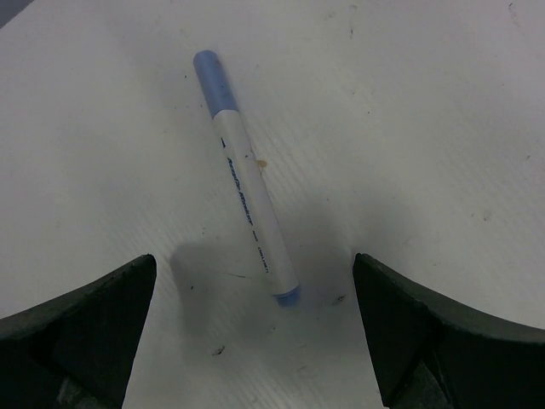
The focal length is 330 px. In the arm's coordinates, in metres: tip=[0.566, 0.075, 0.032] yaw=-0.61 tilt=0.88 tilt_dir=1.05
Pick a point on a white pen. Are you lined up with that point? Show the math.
White pen: at (264, 226)
Going straight down, the gripper lands at: (260, 261)
Gap right in the image: about 0.002 m
Gap up in the image: about 0.016 m
Image right, in the arm's axes = (cos(yaw), sin(yaw)) = (cos(-0.61), sin(-0.61)) = (0.820, -0.573)
Image up, in the arm's axes = (-sin(yaw), cos(yaw)) = (0.573, 0.820)
Move = gap right * image right + gap up * image up = 0.002 * (0.820, -0.573) + 0.016 * (0.573, 0.820) = (0.011, 0.012) m
New position = tip + move = (0.566, 0.075) + (0.011, 0.012) = (0.577, 0.087) m
Distance to move = sqrt(0.011^2 + 0.012^2) = 0.016 m
Lined up (within 0.02 m)? 0.016 < 0.02, so yes
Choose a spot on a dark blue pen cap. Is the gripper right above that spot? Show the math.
Dark blue pen cap: at (216, 89)
Going straight down, the gripper lands at: (260, 261)
Gap right in the image: about -0.021 m
Gap up in the image: about 0.079 m
Image right, in the arm's axes = (cos(yaw), sin(yaw)) = (cos(-0.61), sin(-0.61)) = (0.820, -0.573)
Image up, in the arm's axes = (-sin(yaw), cos(yaw)) = (0.573, 0.820)
Move = gap right * image right + gap up * image up = -0.021 * (0.820, -0.573) + 0.079 * (0.573, 0.820) = (0.028, 0.077) m
New position = tip + move = (0.566, 0.075) + (0.028, 0.077) = (0.594, 0.152) m
Distance to move = sqrt(0.028^2 + 0.077^2) = 0.082 m
Lined up (within 0.02 m)? 0.082 >= 0.02, so no
